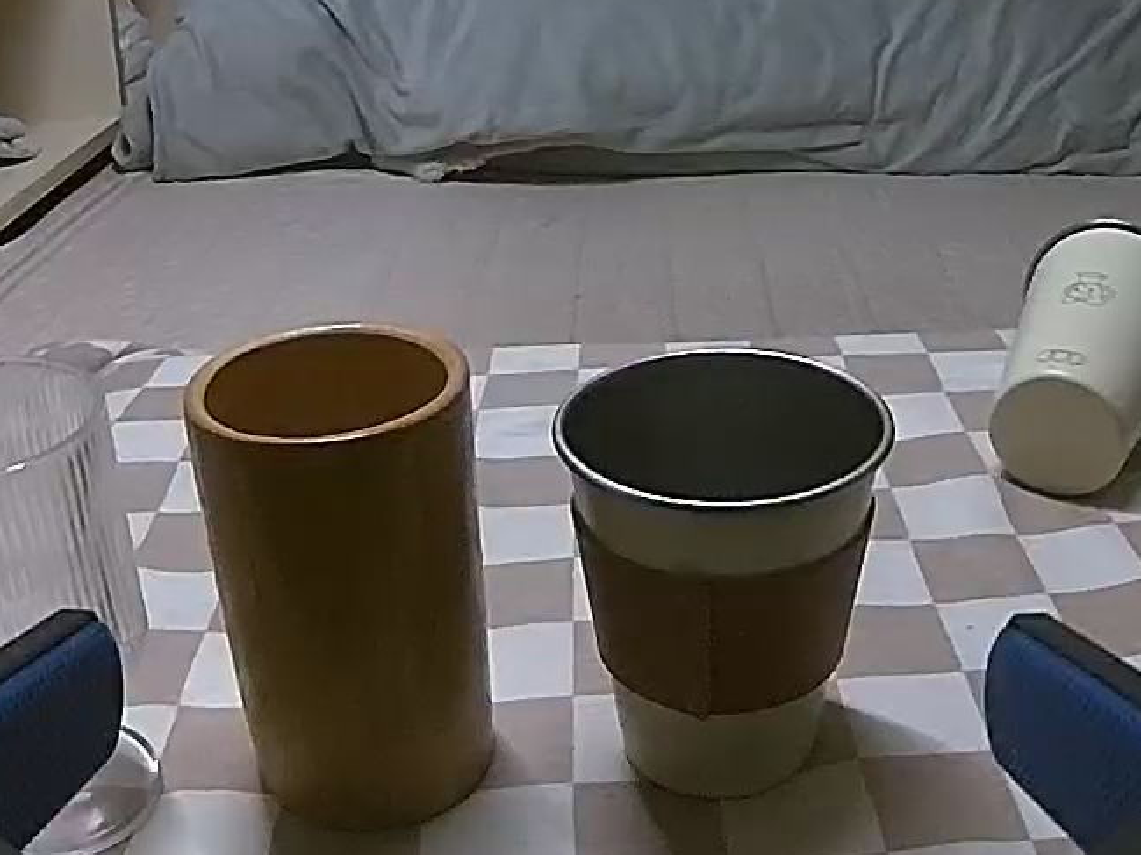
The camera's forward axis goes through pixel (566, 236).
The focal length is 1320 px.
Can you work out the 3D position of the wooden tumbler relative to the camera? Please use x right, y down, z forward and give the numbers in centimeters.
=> (-4.9, 3.5, 29.1)
